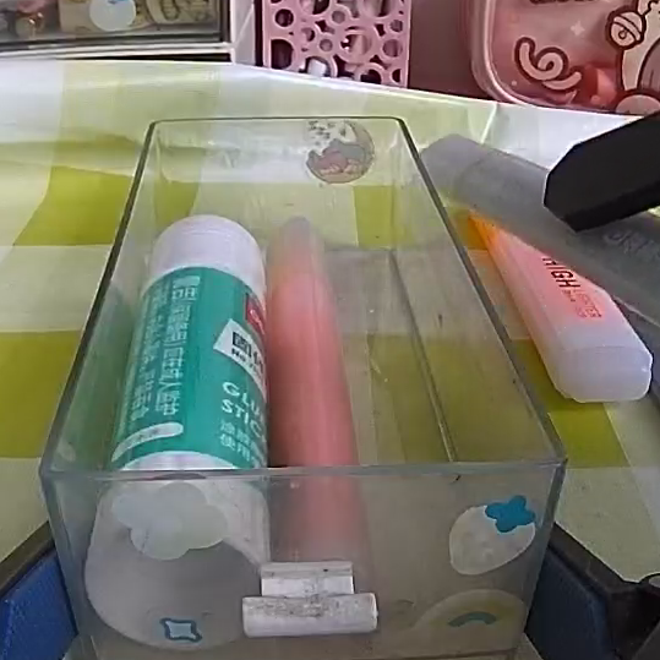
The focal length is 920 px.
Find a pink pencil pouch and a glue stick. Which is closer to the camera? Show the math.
Pink pencil pouch: at (594, 5), depth ≈ 36.4 cm
Glue stick: at (178, 348), depth ≈ 16.9 cm
Comparison: 16.9 < 36.4
Answer: glue stick
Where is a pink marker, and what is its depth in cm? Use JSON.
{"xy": [312, 360], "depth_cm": 19.6}
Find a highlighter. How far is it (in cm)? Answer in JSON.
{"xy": [631, 250], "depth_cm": 14.6}
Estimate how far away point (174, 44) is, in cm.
31.2
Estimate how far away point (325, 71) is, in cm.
40.8
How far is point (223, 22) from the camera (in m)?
0.308
